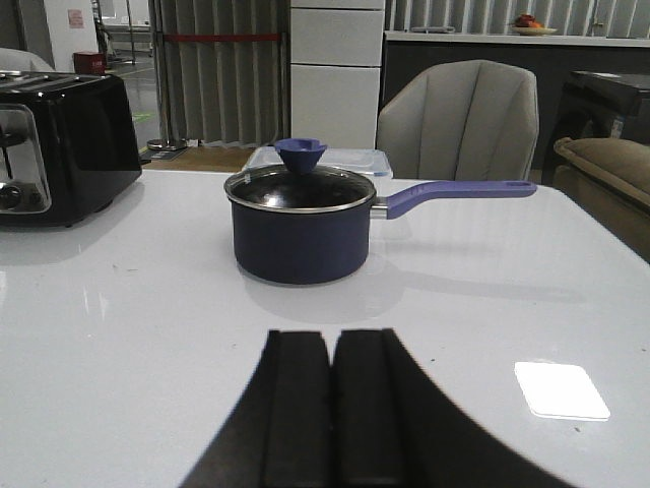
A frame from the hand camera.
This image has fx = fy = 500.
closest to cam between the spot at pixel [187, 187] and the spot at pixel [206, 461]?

the spot at pixel [206, 461]

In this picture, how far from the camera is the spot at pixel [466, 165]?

155.7 centimetres

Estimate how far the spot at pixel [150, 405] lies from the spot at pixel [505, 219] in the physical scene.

55.8 centimetres

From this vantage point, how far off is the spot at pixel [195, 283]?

54.0 centimetres

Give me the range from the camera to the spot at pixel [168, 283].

53.9 centimetres

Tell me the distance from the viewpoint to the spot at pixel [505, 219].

73.7 centimetres

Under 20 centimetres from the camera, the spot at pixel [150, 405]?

no

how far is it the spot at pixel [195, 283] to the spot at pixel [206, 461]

48.2 centimetres

